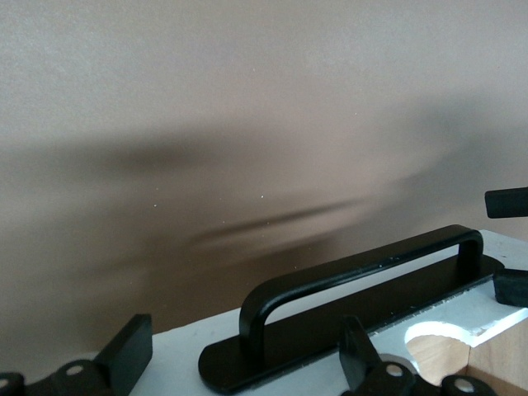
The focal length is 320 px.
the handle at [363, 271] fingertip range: 2.6 inches.
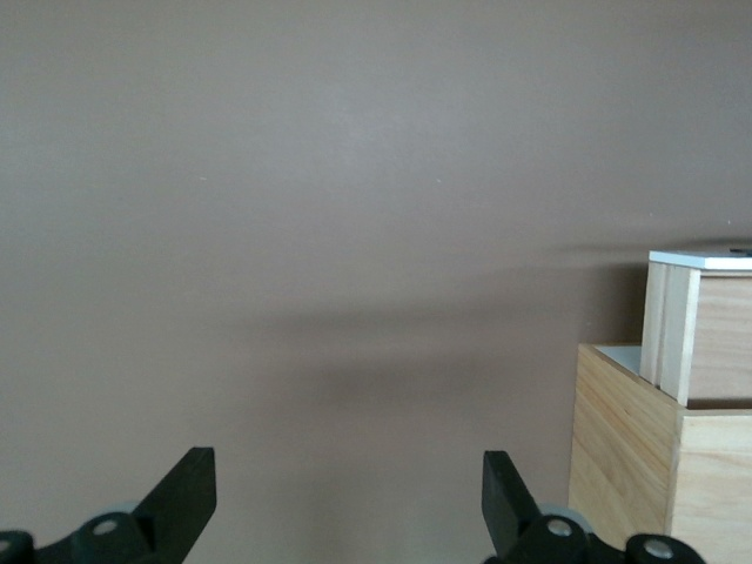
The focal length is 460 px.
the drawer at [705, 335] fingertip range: 15.5 inches.
